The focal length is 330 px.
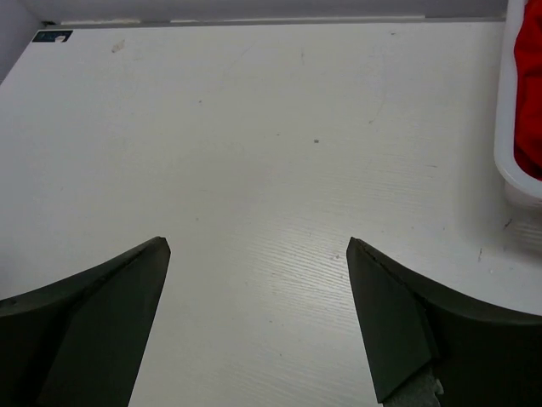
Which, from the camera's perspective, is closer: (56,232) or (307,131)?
(307,131)

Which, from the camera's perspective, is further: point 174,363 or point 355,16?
point 355,16

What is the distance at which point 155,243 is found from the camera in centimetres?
13.4

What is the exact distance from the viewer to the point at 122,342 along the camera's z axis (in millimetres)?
103

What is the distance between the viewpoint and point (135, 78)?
0.593 meters

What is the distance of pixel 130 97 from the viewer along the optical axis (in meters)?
0.576

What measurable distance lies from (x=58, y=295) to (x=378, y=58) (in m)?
0.493

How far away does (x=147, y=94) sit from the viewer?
0.567m

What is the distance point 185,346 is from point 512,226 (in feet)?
1.218

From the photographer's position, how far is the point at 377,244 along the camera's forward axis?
364 mm

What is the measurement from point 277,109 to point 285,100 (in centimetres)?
1.9

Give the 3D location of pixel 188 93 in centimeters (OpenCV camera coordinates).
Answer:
(-13.4, -17.8, 54.1)

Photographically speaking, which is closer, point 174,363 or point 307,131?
point 174,363

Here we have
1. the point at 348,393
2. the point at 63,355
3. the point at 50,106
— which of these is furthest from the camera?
the point at 50,106

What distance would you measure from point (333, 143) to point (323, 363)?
0.260m

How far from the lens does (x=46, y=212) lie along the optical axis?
0.517 metres

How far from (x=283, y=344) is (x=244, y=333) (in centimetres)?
4.5

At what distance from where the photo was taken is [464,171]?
37.1 centimetres

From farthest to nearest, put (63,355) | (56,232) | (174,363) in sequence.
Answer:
(56,232) > (174,363) > (63,355)

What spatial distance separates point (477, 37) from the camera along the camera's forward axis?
438 millimetres

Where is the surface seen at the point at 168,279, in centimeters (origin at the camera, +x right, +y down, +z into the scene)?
(-12.7, 9.5, 41.3)

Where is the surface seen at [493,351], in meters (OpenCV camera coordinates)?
(0.036, 0.024, 0.053)

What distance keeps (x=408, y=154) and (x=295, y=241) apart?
171 mm
